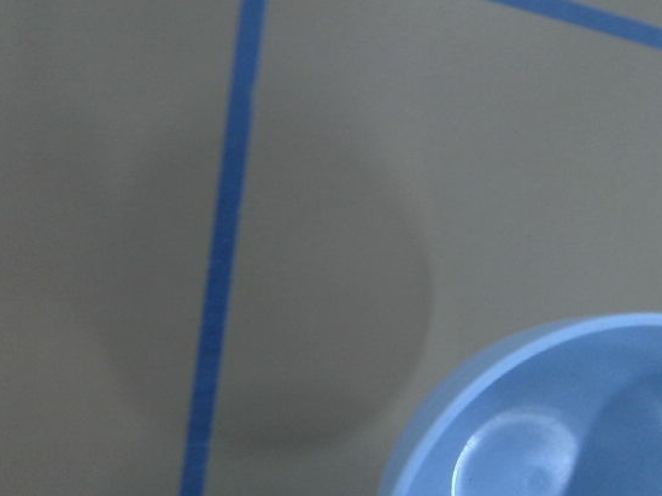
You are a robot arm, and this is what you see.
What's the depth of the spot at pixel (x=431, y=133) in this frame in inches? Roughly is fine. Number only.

10

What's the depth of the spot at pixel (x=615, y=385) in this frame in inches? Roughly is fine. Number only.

8

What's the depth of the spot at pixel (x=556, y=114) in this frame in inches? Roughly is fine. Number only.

11

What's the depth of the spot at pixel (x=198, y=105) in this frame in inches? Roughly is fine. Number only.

9

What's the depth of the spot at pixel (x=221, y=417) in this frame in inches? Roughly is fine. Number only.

9

